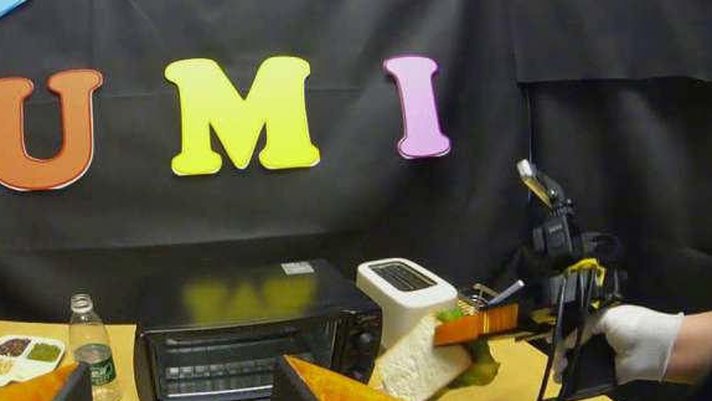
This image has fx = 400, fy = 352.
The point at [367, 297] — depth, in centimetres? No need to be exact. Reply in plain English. The camera is separated from the point at [367, 297] by 53 cm.
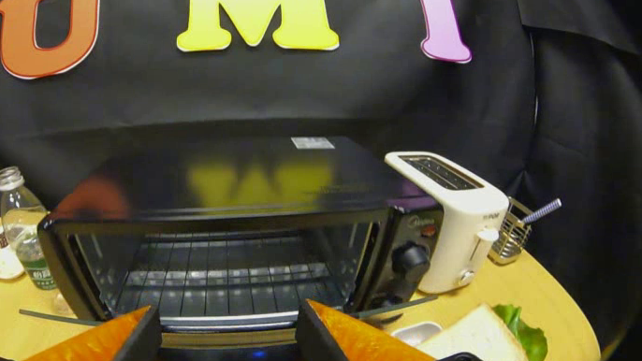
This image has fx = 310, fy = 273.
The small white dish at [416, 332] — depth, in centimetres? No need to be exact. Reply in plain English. The camera is separated from the small white dish at [416, 332] by 27 cm.
